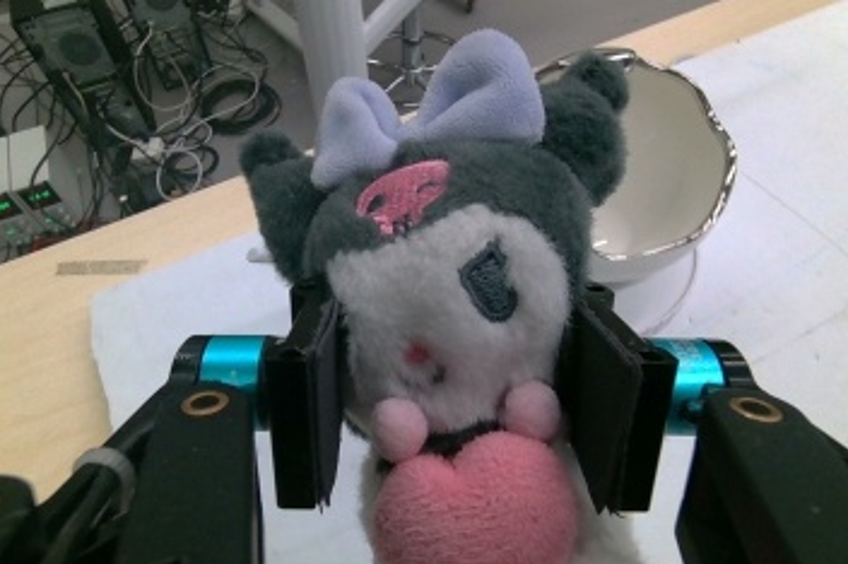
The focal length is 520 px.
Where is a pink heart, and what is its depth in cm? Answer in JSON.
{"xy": [475, 517], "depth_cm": 7.2}
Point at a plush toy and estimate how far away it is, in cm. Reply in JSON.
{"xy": [432, 210], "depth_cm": 8.2}
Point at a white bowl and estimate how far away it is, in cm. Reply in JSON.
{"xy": [658, 213], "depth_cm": 32.1}
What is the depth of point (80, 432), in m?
0.316
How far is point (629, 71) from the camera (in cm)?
29.8
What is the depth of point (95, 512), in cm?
6.0
